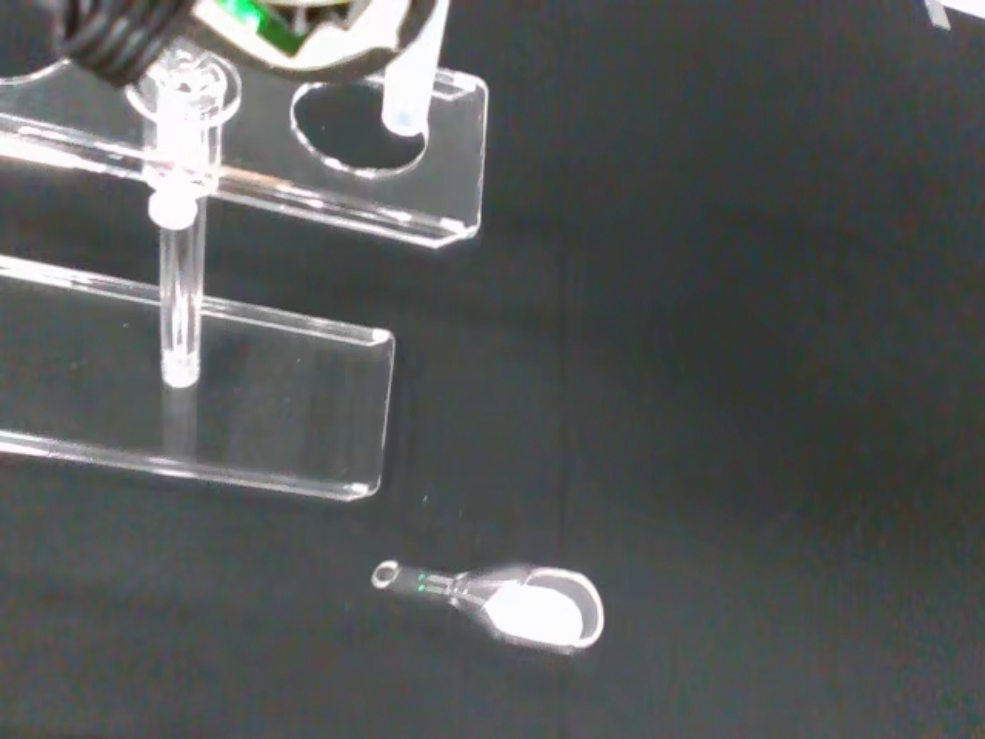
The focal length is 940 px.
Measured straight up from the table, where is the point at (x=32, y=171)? 0.000 m.
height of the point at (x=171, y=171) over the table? 0.147 m.
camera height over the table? 0.411 m.
